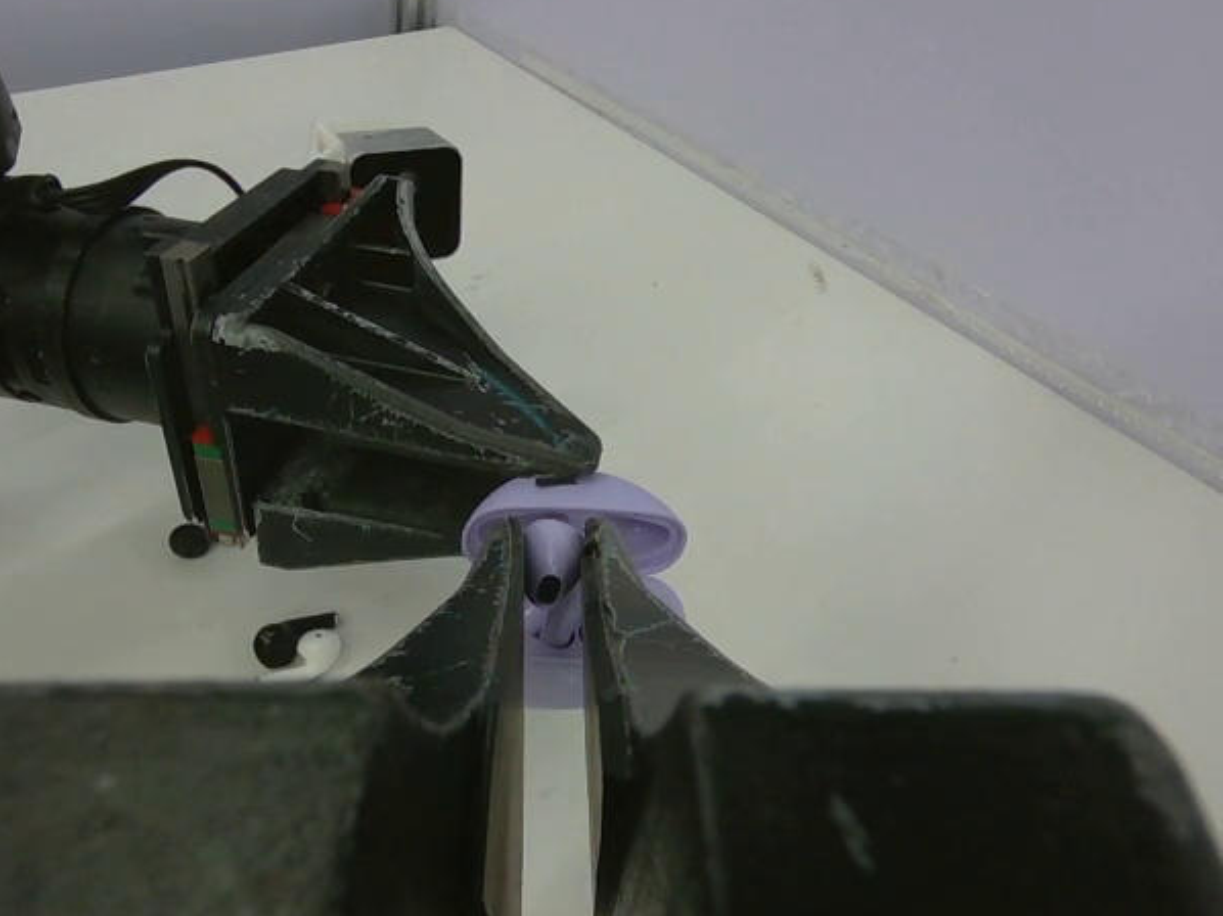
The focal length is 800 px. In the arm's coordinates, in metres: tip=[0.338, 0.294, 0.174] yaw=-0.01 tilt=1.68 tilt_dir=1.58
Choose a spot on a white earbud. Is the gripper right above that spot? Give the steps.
White earbud: pixel (320, 647)
Going straight down, the gripper lands at: (468, 846)
Error right in the picture ≈ -0.062 m
Error up in the picture ≈ 0.063 m
Picture right, in the arm's axes = (cos(yaw), sin(yaw)) = (cos(-0.01), sin(-0.01)) = (1.000, -0.010)
Picture up, in the arm's axes = (-sin(yaw), cos(yaw)) = (0.010, 1.000)
Move = error right × picture right + error up × picture up = -0.062 × (1.000, -0.010) + 0.063 × (0.010, 1.000) = (-0.061, 0.064) m
Target = tip + move = (0.338, 0.294) + (-0.061, 0.064) = (0.277, 0.358) m
Distance to move = √((-0.061)² + 0.064²) = 0.088 m
Lined up (within 0.02 m)? 0.088 ≥ 0.02, so no
